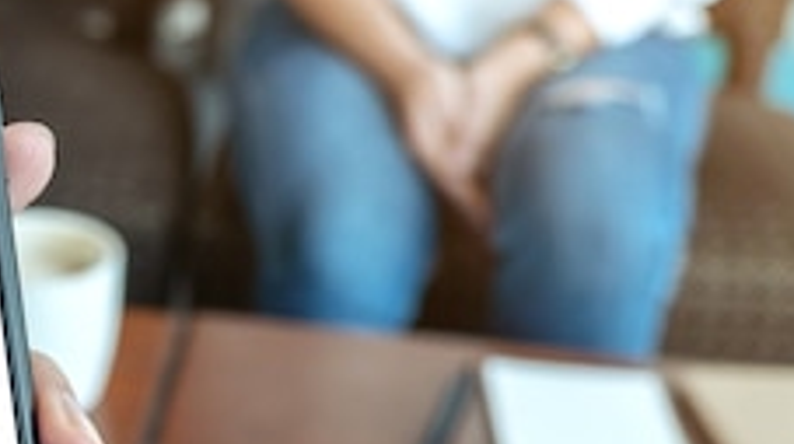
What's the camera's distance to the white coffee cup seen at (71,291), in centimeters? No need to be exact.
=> Depth: 98cm.
